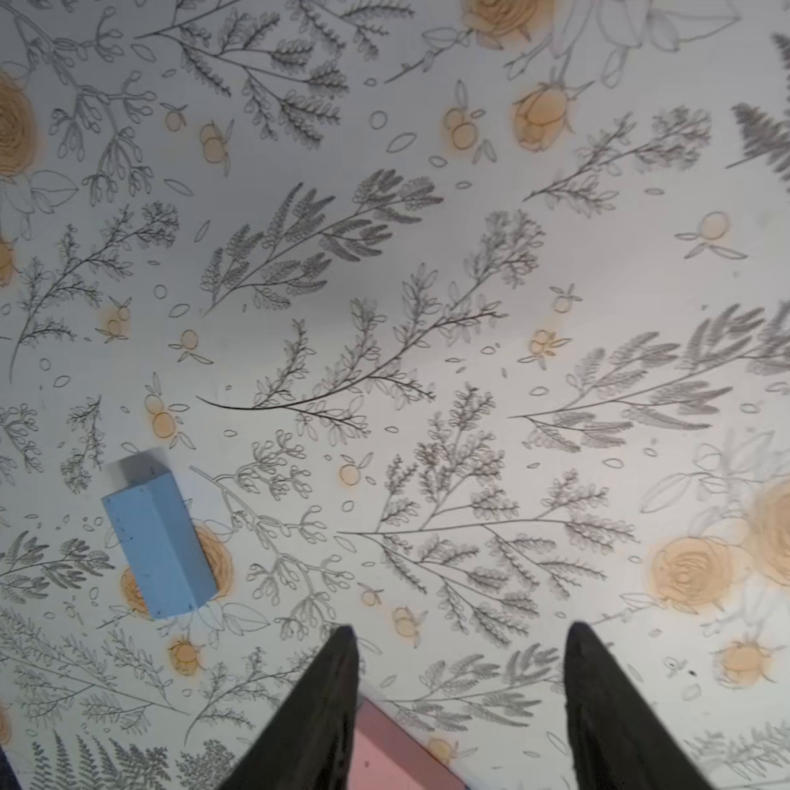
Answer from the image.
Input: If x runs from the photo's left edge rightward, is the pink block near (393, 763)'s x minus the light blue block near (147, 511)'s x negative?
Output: no
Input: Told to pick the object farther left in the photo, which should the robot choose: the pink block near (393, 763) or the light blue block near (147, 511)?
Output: the light blue block
